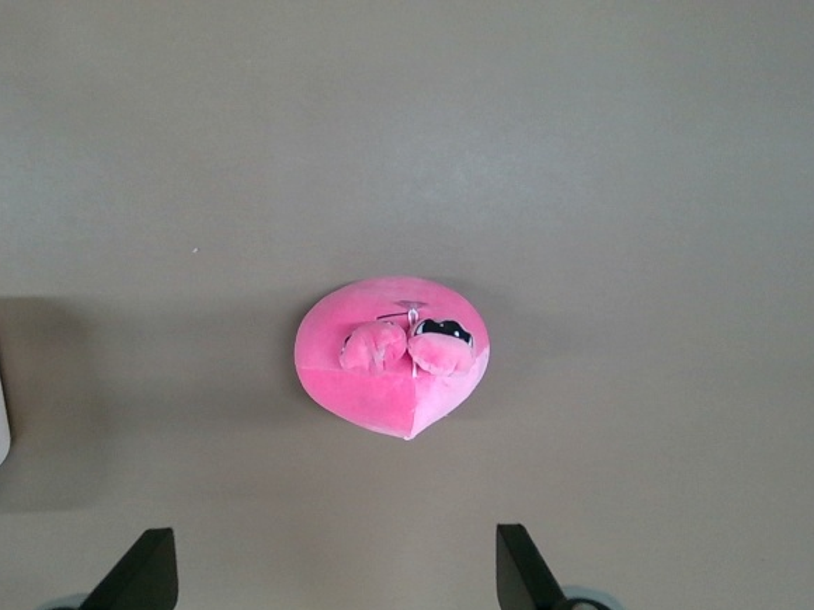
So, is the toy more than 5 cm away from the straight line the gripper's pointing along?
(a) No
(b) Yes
(a)

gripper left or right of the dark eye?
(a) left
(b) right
(a)

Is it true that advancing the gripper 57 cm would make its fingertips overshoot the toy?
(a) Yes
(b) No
(a)

